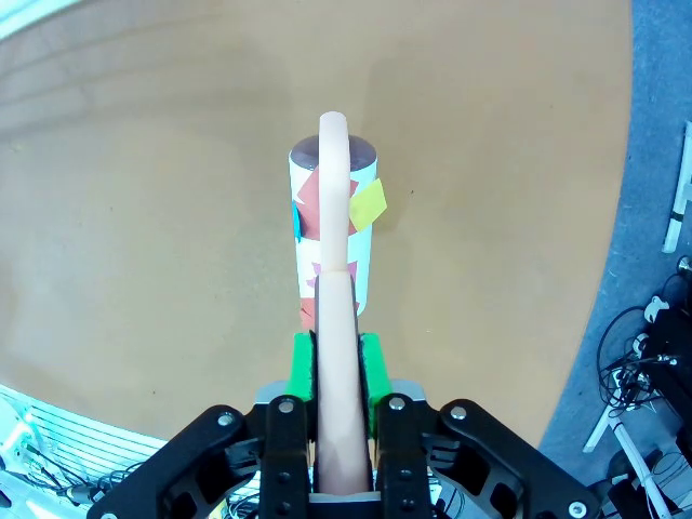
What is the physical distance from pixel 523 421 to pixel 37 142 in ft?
2.019

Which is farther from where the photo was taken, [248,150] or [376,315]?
[376,315]

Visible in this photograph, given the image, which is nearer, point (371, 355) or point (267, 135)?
point (371, 355)

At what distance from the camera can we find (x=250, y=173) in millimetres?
310

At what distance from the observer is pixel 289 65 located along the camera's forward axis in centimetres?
27.6

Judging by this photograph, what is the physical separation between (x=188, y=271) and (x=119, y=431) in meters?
0.328

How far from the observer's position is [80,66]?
278 millimetres

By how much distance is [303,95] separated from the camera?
285mm

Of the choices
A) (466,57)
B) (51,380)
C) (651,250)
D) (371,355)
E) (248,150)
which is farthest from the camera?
(651,250)

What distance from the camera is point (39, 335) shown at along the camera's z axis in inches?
15.73

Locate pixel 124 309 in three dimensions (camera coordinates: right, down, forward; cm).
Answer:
(-23.5, 4.4, 36.9)

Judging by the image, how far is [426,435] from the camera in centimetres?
10.2

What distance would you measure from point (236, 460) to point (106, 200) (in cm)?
32.6

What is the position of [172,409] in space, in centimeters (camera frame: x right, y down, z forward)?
(-20.6, 16.7, 41.4)

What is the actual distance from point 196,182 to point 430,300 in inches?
9.01

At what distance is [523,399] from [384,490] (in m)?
0.362

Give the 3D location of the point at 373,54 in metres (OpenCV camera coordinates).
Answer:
(0.021, -0.163, 0.270)

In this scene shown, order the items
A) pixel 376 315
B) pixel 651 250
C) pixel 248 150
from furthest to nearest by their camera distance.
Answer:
1. pixel 651 250
2. pixel 376 315
3. pixel 248 150

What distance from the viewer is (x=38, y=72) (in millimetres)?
279

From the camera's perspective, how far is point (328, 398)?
0.121 meters

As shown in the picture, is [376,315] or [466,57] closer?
[466,57]

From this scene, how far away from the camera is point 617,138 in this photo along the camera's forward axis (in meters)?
0.274

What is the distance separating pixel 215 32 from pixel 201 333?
0.916 feet
